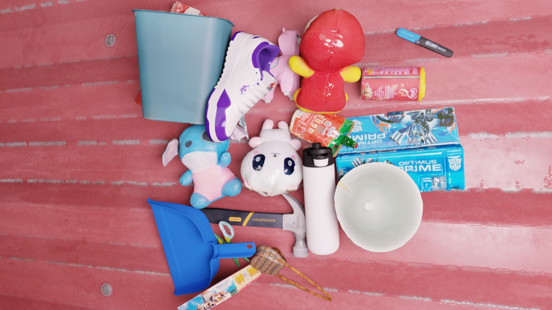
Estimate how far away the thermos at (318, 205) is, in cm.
80.2
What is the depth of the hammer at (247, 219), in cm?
91.5
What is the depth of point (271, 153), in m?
0.82
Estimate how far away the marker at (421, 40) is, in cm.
81.4
